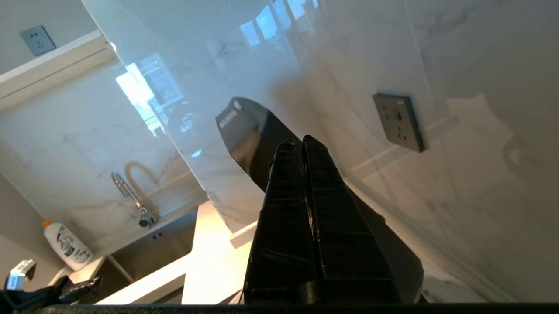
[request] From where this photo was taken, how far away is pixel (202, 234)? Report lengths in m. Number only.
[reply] 0.988
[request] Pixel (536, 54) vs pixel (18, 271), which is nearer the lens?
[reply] pixel (536, 54)
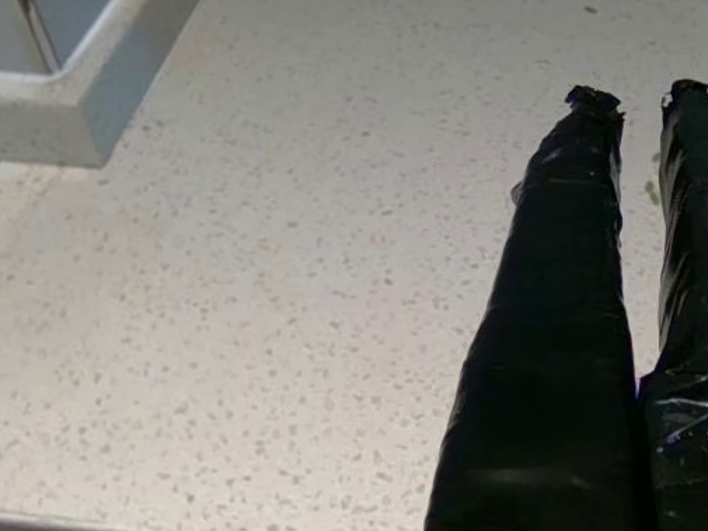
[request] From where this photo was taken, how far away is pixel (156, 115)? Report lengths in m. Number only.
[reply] 0.492
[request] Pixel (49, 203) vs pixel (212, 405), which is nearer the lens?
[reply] pixel (212, 405)
